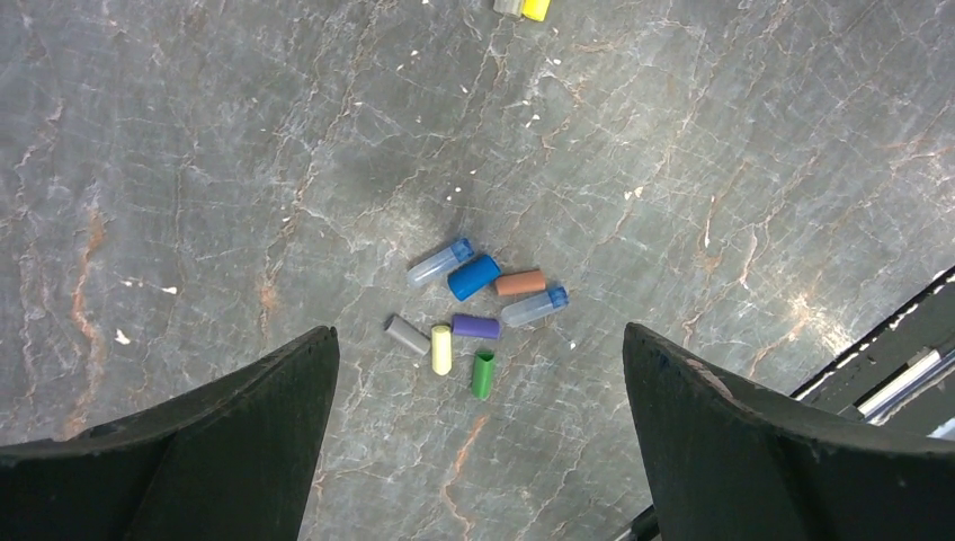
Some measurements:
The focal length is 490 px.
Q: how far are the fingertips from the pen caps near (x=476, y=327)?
16.3cm
